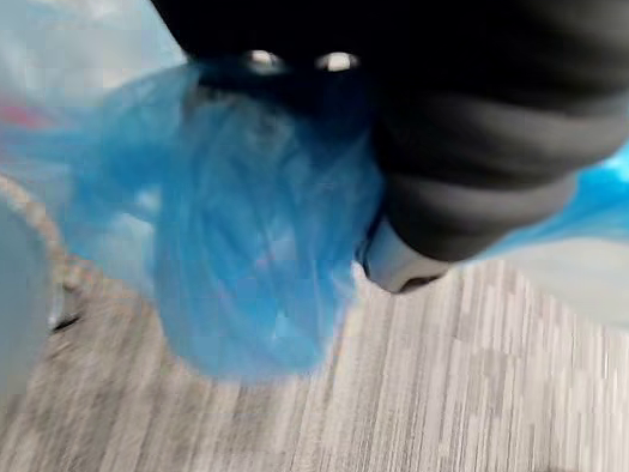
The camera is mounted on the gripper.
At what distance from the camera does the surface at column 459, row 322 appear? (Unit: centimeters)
I'd estimate 93.0 centimeters.
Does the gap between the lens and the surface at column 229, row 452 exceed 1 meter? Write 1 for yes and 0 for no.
0
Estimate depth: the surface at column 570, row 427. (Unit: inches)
Its depth is about 46.7 inches.
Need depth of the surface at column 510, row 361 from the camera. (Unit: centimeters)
Estimated at 104.9 centimeters.
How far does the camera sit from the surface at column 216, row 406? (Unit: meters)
I'd estimate 0.578 meters.
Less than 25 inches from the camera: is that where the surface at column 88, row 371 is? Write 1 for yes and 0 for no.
1
